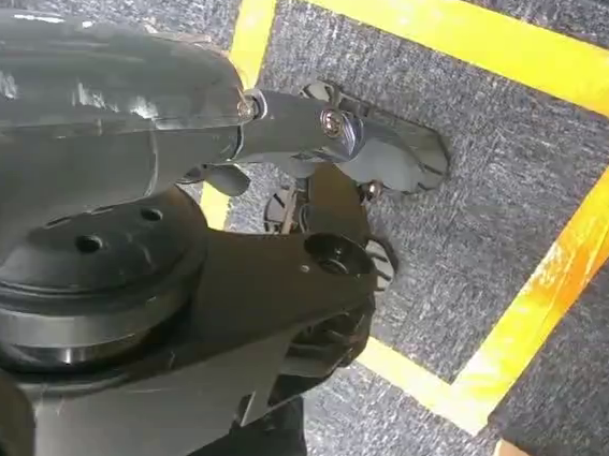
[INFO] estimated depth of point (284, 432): 36.1 cm.
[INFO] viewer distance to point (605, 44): 46.9 cm.
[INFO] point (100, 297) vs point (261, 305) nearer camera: Point (100, 297).
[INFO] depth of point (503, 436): 64.1 cm.
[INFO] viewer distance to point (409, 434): 71.6 cm.
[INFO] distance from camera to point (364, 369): 72.3 cm.
